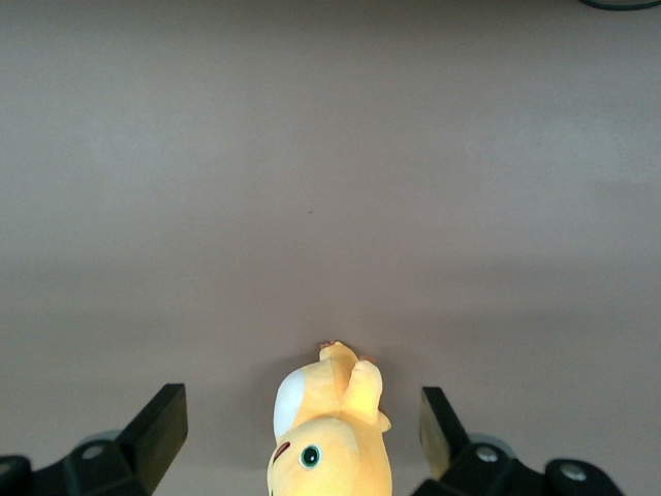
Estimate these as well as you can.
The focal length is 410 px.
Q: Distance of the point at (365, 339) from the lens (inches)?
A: 21
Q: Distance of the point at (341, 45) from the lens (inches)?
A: 20
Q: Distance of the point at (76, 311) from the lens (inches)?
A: 22
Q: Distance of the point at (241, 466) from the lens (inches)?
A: 22
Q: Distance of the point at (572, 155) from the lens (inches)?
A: 20
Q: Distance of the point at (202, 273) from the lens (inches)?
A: 21
